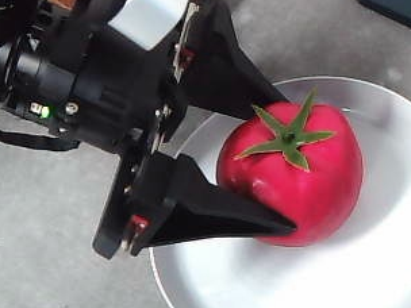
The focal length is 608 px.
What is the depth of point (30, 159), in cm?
46.8
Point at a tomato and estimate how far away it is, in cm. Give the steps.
Location: (294, 172)
Endpoints: (257, 112), (336, 229)
Apparent size = sqrt((336 - 257)**2 + (229 - 112)**2) = 141 px
Real size ~ 7.4 cm
Distance from the camera = focal length * real size / apparent size = 608 * 7.4 / 141 = 31.9 cm
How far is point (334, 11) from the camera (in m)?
0.43
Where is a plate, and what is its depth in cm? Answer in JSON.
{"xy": [372, 281], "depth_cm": 33.7}
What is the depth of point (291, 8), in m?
0.44
